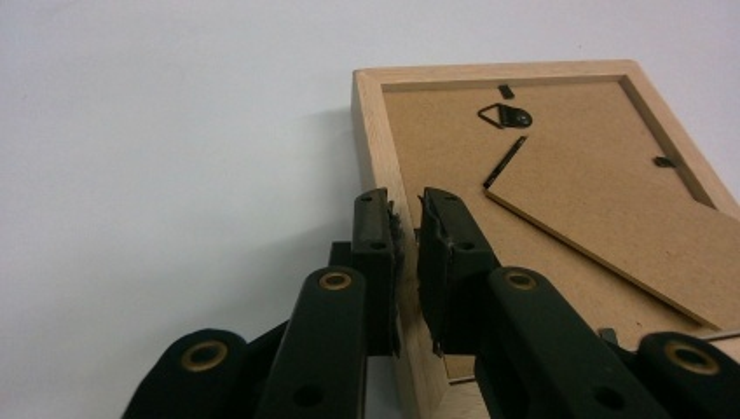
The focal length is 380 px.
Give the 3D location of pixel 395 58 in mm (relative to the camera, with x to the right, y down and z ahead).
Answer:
(14, -75, 188)

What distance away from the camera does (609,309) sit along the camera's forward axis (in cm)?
10.6

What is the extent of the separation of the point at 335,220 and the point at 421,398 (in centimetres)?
7.2

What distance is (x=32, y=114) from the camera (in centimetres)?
15.3

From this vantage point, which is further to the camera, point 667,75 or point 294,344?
point 667,75

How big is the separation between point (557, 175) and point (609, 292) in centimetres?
4.2

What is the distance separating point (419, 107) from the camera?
14.9cm

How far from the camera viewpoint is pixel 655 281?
10.7cm

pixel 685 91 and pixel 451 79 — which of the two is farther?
pixel 685 91

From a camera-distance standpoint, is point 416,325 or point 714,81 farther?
point 714,81

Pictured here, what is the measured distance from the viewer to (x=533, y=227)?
120 millimetres

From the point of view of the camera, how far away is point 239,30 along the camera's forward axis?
7.43 inches

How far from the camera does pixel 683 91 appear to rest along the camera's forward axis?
7.58 inches

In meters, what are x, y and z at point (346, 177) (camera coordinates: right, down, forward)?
(-0.009, -0.013, 0.151)

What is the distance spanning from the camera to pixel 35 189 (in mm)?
137

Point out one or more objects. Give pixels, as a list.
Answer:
- small black hanger (501,117)

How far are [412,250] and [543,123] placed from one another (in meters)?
0.09

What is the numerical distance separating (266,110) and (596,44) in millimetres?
181
